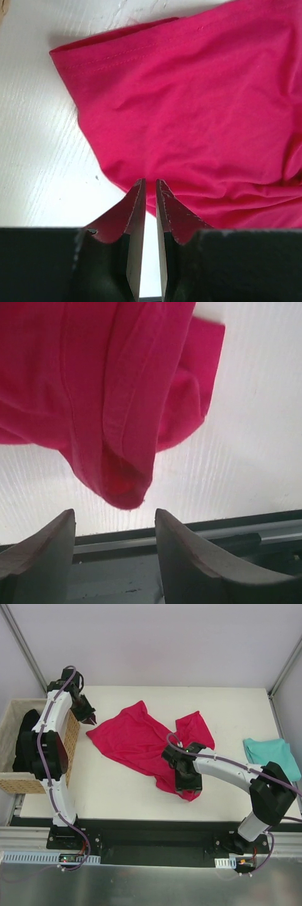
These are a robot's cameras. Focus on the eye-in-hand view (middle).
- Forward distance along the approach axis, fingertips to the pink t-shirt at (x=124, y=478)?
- 1.5 cm
